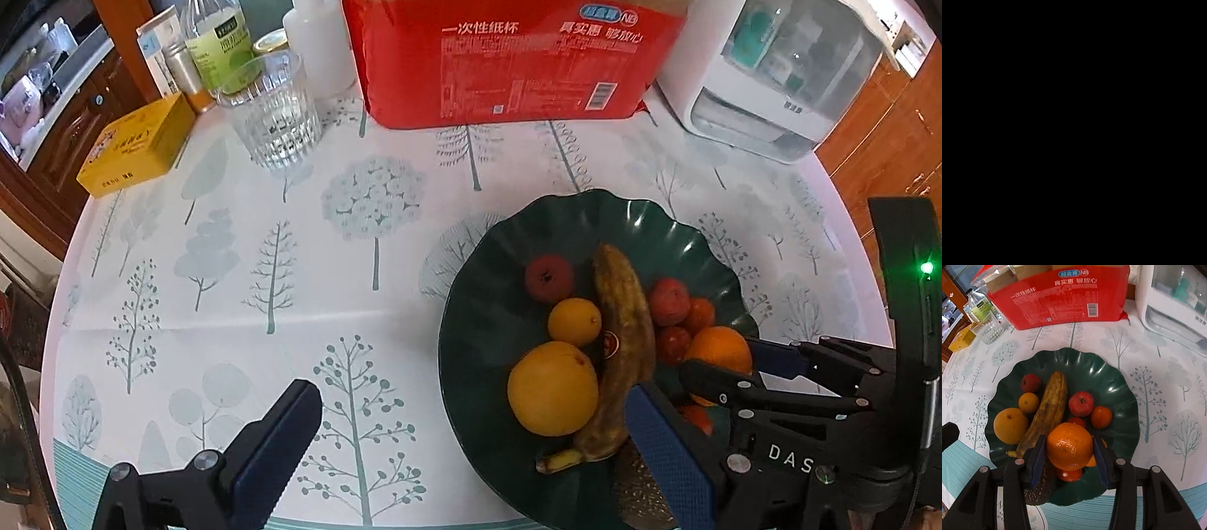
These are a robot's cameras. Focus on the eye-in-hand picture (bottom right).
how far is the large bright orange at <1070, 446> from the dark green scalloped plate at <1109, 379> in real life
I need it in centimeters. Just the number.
11.8
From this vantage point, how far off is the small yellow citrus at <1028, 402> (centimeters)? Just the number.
16.7
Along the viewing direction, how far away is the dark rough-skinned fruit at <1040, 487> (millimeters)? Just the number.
110
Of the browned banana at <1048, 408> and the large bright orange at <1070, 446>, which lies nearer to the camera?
large bright orange
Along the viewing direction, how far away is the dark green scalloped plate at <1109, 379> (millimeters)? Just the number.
173
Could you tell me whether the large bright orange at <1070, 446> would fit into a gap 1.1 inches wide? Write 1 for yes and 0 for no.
0
